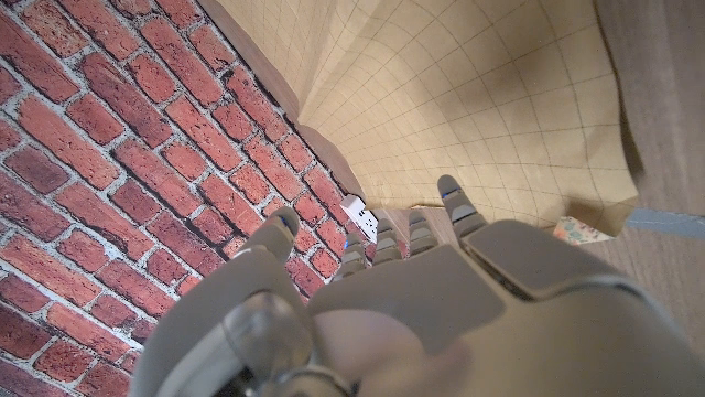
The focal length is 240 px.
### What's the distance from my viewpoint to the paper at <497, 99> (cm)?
Its depth is about 18.2 cm.

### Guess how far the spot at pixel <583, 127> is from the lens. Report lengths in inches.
That's 5.8 in.

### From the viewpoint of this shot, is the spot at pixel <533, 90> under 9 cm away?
no

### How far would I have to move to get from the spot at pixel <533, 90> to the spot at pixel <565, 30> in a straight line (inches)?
About 1.4 in apart.

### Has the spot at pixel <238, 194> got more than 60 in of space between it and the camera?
no

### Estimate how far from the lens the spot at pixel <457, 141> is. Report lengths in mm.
The camera is 243 mm from the spot at pixel <457, 141>.

